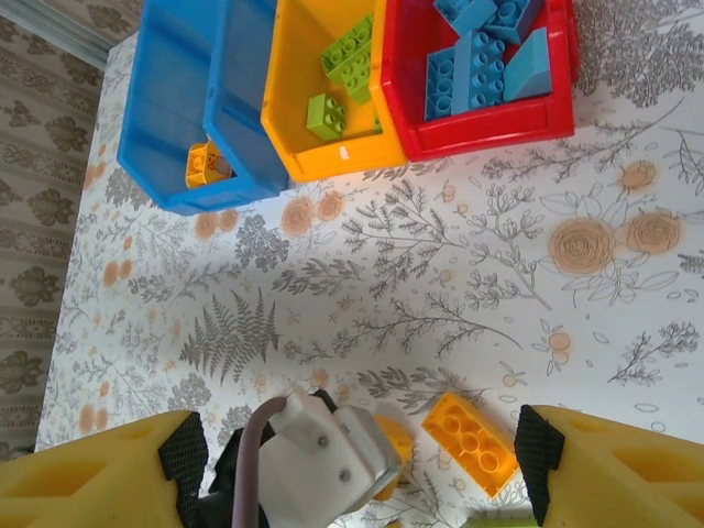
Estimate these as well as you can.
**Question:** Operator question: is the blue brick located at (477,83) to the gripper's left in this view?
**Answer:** no

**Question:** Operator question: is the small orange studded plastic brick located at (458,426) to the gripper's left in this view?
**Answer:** no

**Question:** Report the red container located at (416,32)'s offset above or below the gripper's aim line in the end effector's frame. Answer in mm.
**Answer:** It's 95mm up in the gripper's frame.

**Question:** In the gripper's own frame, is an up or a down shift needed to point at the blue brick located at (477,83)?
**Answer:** The gripper should go up.

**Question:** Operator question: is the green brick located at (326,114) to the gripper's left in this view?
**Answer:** yes

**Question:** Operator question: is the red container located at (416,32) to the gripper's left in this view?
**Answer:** no

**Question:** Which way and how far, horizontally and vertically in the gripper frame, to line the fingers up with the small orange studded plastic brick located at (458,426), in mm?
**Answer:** You'd move 70mm right and 152mm down.

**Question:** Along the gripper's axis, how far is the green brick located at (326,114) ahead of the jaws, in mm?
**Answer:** It's 350mm.

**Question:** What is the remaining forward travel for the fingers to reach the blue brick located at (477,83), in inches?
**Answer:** Roughly 10.3in ahead of the tips.

